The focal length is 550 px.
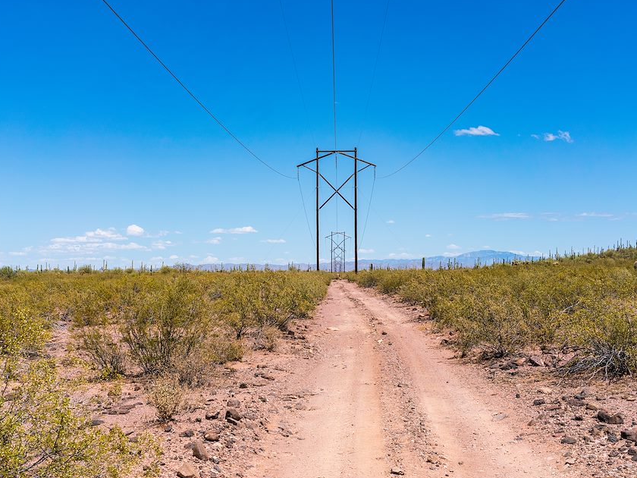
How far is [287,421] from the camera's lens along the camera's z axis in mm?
10072

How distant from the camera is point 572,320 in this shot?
13.2 meters

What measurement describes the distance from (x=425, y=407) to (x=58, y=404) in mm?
6867

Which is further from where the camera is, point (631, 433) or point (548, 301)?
point (548, 301)

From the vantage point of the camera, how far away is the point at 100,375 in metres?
12.3

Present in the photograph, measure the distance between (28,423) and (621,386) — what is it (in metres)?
10.3

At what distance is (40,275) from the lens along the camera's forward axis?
52271 millimetres

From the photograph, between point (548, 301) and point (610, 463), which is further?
point (548, 301)

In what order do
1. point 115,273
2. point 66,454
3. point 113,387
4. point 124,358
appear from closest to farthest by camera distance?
point 66,454 → point 113,387 → point 124,358 → point 115,273

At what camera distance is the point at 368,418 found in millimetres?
9960

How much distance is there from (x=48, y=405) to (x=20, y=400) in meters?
0.53

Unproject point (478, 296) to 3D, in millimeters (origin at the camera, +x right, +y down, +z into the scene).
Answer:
(5144, 1854, 17647)

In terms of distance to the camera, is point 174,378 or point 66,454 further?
point 174,378

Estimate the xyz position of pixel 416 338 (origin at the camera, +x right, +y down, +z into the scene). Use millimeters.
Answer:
(3460, 3491, 19316)

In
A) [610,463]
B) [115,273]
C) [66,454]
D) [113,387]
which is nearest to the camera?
[66,454]

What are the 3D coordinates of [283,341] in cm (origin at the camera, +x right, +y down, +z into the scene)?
(-117, 349, 1889)

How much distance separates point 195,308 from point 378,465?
764 centimetres

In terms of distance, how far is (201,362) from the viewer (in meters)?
12.9

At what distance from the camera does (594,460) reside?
24.5 ft

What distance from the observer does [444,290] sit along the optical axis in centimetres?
2523

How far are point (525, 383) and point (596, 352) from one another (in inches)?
67.5

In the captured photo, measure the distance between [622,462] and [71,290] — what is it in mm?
25318

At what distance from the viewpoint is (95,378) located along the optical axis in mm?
12250
